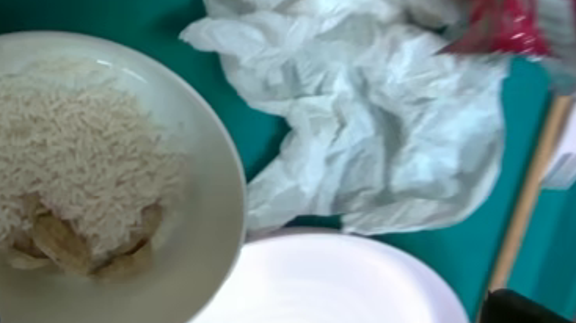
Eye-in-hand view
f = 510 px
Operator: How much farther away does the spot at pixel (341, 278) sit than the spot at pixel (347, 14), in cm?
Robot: by 8.3 centimetres
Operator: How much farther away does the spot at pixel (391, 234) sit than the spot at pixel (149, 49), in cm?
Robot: by 6.1 centimetres
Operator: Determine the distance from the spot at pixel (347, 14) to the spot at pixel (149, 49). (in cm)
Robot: Roughly 7.6 centimetres in a straight line.
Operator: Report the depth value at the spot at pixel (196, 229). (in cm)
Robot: Maybe 19.6 centimetres.
